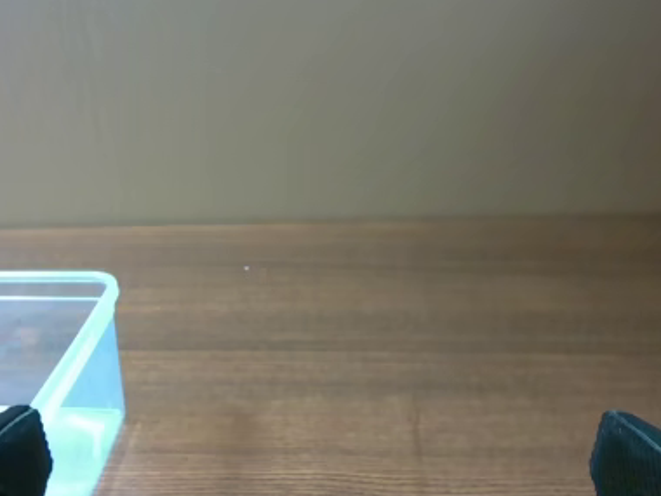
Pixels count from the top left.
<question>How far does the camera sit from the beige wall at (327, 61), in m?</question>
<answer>Approximately 0.560 m.</answer>
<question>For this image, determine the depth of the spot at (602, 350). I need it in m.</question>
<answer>Around 0.422 m.</answer>
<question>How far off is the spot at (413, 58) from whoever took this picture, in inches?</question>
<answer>Its depth is about 22.1 in.</answer>
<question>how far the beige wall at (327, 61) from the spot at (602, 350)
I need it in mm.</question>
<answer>I'd say 360 mm.</answer>
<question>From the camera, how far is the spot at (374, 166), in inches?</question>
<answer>The depth is 24.1 in.</answer>
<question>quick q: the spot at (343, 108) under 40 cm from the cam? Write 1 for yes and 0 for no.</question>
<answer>0</answer>
